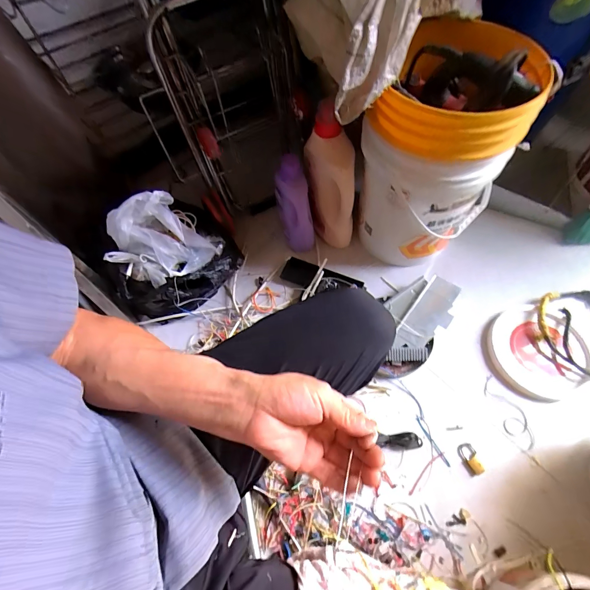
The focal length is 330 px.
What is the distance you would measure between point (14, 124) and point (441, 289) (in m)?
1.015

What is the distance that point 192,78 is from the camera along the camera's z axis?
27.61 inches

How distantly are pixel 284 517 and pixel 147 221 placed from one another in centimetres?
70.7

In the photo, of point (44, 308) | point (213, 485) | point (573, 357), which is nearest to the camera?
point (44, 308)

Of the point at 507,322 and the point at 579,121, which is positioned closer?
the point at 507,322

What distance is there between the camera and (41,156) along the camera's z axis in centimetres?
73.7

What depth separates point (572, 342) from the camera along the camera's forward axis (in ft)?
2.533

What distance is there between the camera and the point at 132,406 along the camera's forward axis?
341 mm

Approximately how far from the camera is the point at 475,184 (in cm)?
65.9

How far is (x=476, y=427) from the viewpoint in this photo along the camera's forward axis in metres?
0.720

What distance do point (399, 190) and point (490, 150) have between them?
184 millimetres

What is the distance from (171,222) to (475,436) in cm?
82.1

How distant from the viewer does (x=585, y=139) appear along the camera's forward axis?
1018 millimetres

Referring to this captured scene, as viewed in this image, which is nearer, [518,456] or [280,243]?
[518,456]

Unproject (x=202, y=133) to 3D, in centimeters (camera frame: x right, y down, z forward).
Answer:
(-21.0, -36.9, 75.9)

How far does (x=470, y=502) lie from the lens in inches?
25.87

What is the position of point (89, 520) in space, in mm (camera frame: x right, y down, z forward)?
(-152, 166, 251)

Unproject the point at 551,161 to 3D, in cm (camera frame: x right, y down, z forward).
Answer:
(86.3, -45.0, 110.7)

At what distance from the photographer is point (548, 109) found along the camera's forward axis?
0.975 meters

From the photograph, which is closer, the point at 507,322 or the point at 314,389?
the point at 314,389

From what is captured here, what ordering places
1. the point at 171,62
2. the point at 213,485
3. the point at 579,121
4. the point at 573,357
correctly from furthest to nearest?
the point at 579,121 > the point at 573,357 > the point at 171,62 > the point at 213,485

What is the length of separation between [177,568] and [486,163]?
2.397 feet

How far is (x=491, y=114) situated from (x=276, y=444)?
563mm
